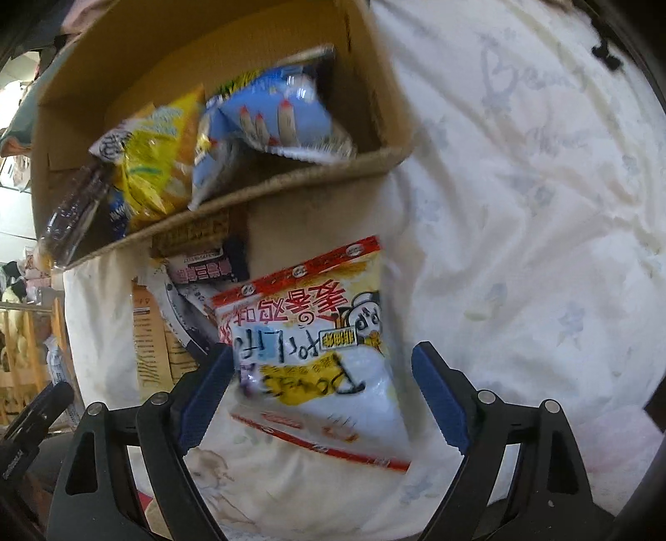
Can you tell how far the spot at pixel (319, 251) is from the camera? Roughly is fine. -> Approximately 15 cm.
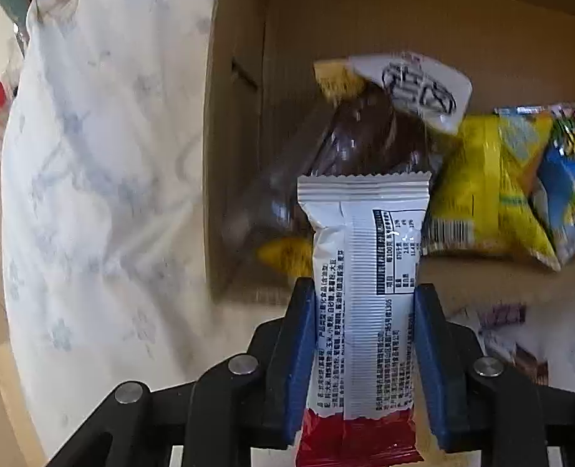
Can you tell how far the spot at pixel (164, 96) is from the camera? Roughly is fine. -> Approximately 26 cm.
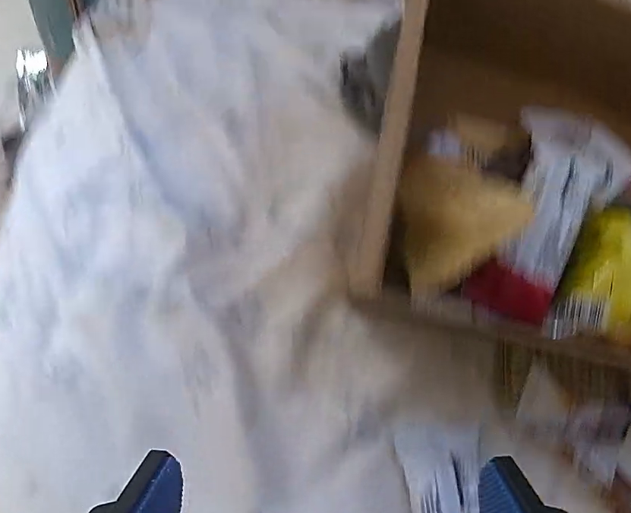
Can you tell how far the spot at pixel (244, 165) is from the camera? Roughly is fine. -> Approximately 29 cm.
